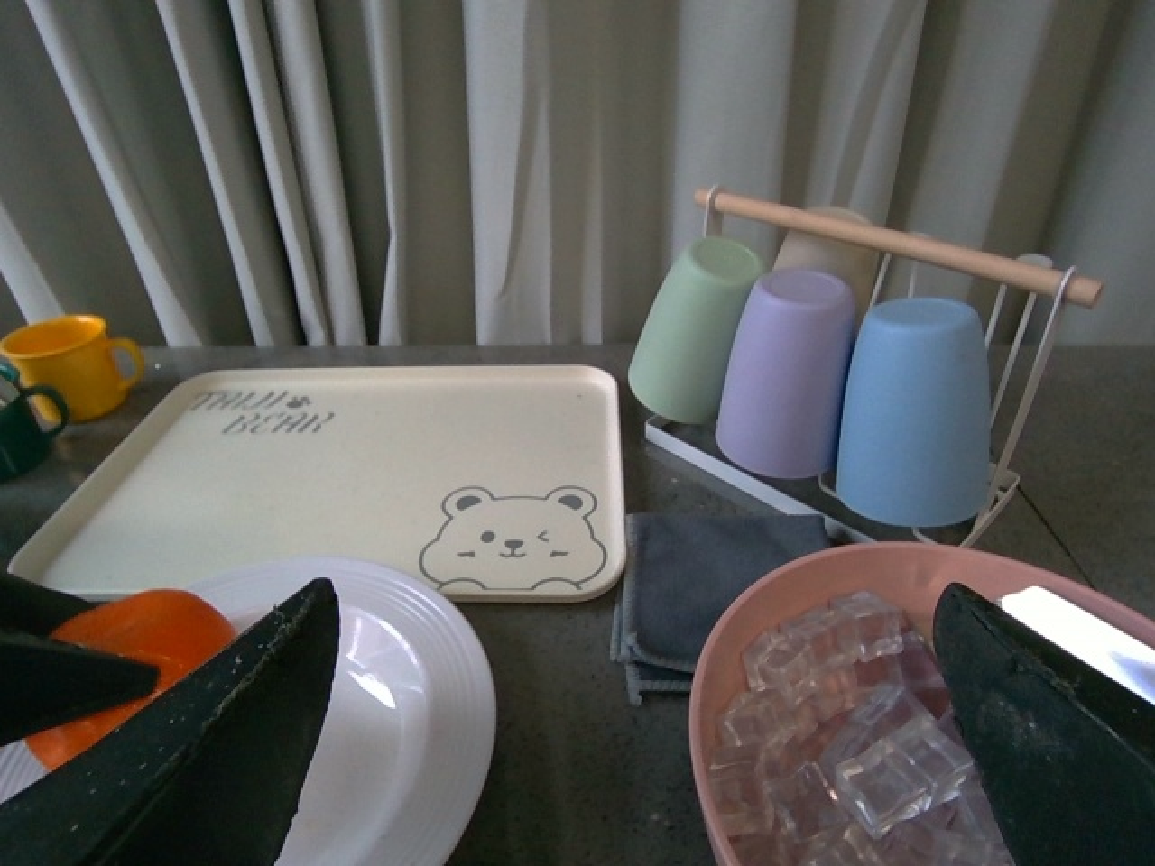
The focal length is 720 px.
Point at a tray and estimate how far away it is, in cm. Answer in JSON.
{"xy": [471, 479], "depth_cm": 51.6}
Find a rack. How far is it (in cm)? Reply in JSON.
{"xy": [1044, 284], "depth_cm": 35.8}
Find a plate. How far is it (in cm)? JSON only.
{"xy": [399, 771], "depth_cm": 32.0}
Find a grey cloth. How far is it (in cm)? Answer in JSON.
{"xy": [692, 563], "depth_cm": 42.1}
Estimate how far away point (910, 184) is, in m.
0.60
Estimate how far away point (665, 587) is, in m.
0.41
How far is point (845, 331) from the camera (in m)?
0.38
